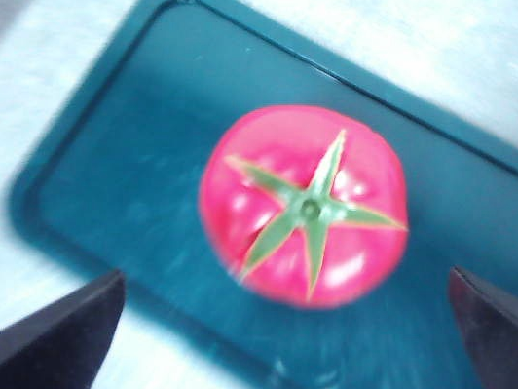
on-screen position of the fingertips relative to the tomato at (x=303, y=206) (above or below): below
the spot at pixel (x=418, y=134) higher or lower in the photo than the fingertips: higher
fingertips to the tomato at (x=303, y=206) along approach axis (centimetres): 2.9
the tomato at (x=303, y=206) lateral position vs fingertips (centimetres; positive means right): 0.5
